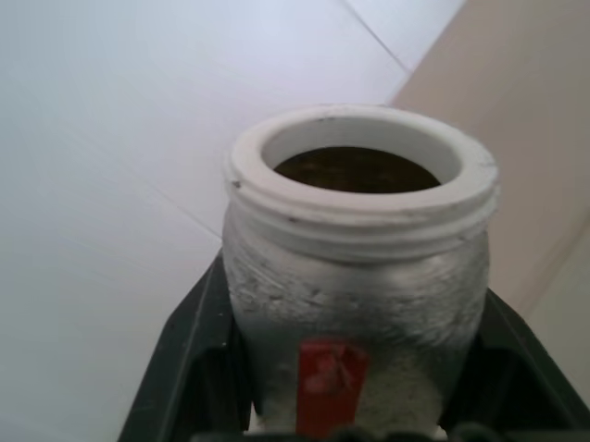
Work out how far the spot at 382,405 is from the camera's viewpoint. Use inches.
2.4 in or so.
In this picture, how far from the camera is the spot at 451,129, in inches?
Roughly 2.6 in.
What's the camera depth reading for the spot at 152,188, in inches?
Roughly 21.9 in.
